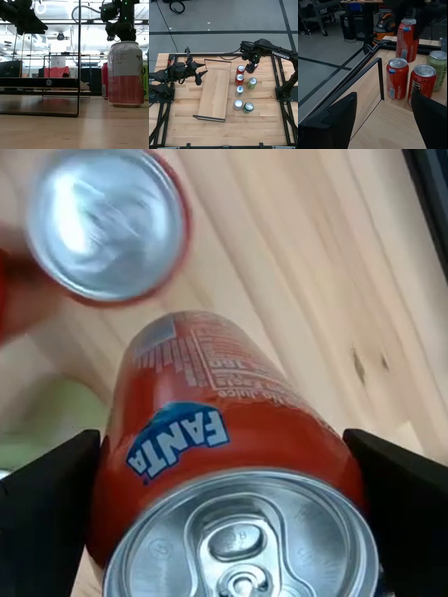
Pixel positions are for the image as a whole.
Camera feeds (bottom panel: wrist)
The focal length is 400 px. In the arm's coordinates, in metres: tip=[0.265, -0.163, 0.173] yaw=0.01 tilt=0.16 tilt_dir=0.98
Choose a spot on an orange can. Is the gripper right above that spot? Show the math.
Orange can: pixel (223, 485)
Spot straight below the gripper: (229, 443)
Gap right in the picture ~ -0.009 m
Gap up in the picture ~ 0.008 m (measured in the arm's xy plane; from this camera angle, the point appears below the landing spot)
Picture right, in the arm's axes = (cos(yaw), sin(yaw)) = (cos(0.01), sin(0.01)) = (1.000, 0.010)
Picture up, in the arm's axes = (-sin(yaw), cos(yaw)) = (-0.010, 1.000)
Move = gap right * picture right + gap up * picture up = -0.009 * (1.000, 0.010) + 0.008 * (-0.010, 1.000) = (-0.009, 0.008) m
Target = tip + move = (0.265, -0.163) + (-0.009, 0.008) = (0.256, -0.155) m
Length of the move = sqrt((-0.009)**2 + 0.008**2) = 0.012 m
Lined up (within 0.02 m)? 0.012 < 0.02, so yes
